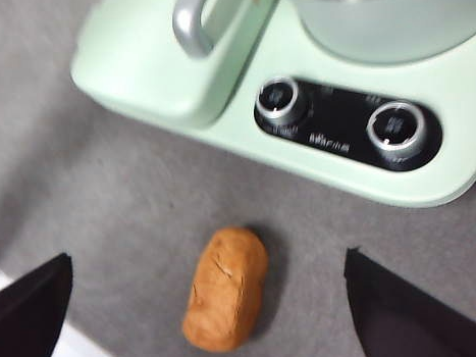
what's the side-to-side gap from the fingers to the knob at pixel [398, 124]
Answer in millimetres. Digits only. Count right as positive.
117
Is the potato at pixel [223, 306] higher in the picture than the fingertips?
no
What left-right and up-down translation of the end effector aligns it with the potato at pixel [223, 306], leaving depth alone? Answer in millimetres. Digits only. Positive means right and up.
[11, -148]
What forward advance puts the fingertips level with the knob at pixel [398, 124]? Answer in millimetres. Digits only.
170
